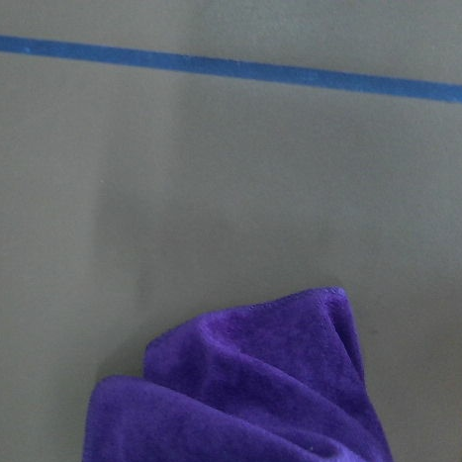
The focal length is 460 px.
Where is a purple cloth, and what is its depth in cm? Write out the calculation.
Location: (250, 390)
Edge pixels: (102, 381), (363, 381)
Size in the image = 363 - 102 = 261 px
True size ≈ 13.6 cm
Depth = focal length × true size / size in the image = 460 × 13.6 / 261 = 24.0 cm
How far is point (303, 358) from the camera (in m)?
0.232
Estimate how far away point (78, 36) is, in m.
0.270
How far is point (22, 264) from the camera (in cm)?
27.2
